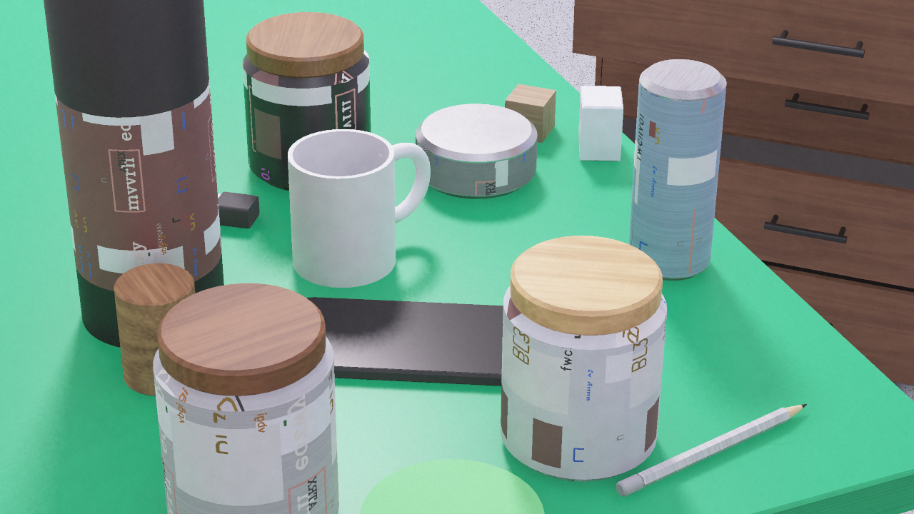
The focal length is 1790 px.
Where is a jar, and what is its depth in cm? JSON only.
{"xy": [582, 358], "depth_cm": 91.9}
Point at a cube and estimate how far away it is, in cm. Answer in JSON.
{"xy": [535, 107], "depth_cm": 129.5}
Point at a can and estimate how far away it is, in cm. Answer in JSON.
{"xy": [677, 165], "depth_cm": 109.7}
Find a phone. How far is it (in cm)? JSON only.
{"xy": [414, 340], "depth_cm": 106.9}
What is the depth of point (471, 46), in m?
1.452
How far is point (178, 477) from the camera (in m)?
0.887
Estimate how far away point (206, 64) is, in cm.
102.3
